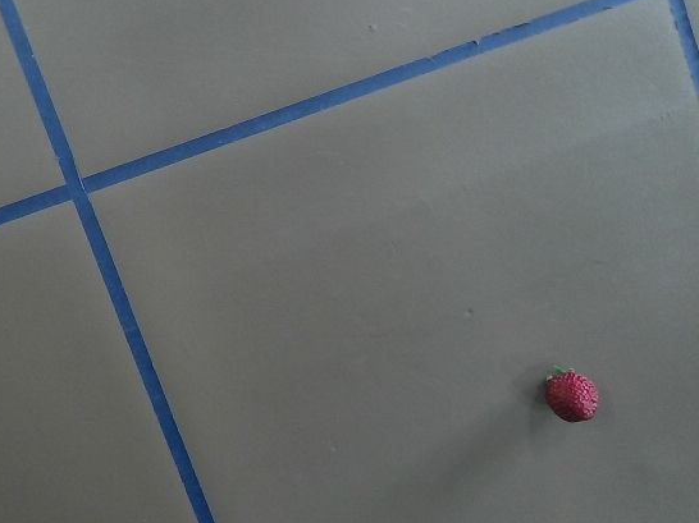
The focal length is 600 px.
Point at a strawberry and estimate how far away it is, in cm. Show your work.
Pixel: (572, 397)
Edges: (560, 415), (582, 375)
Size in the image = sqrt((582 - 560)^2 + (415 - 375)^2) = 46 px
True size ≈ 2.9 cm
Depth = focal length * true size / size in the image = 600 * 2.9 / 46 = 37.8 cm
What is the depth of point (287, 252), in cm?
37.5
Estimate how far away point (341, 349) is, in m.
0.380
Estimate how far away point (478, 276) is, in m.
0.383
